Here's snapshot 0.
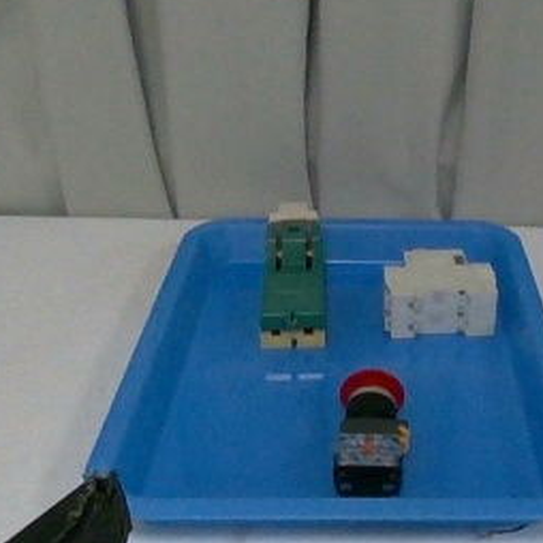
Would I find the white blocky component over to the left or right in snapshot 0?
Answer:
Right.
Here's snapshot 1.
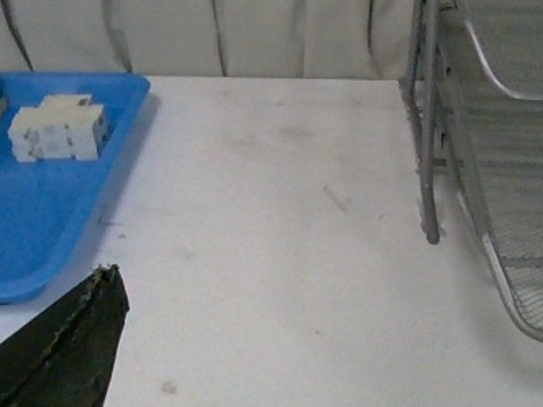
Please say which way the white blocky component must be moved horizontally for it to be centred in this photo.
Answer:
Right.
